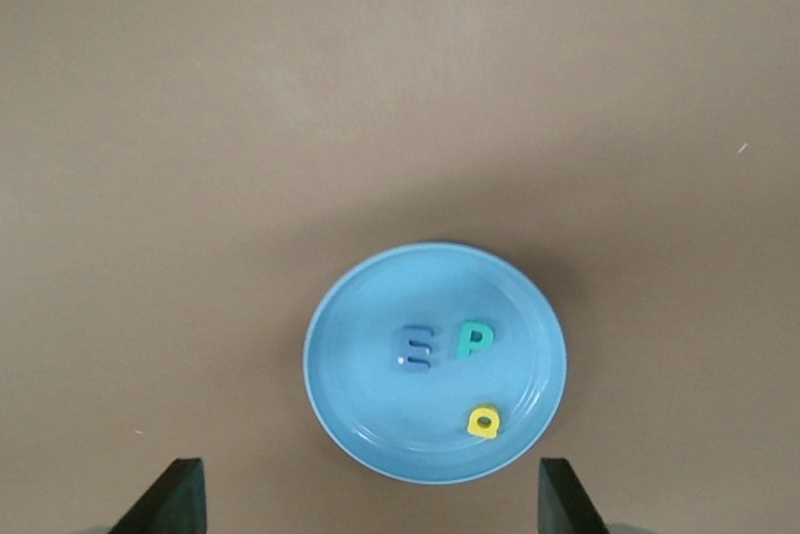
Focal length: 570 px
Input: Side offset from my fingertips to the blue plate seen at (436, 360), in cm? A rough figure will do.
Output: 3 cm to the right
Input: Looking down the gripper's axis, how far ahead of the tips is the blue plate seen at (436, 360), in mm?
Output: roughly 279 mm
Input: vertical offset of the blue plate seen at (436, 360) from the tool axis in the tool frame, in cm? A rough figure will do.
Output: 4 cm down
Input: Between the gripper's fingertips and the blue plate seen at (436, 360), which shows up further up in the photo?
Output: the blue plate seen at (436, 360)
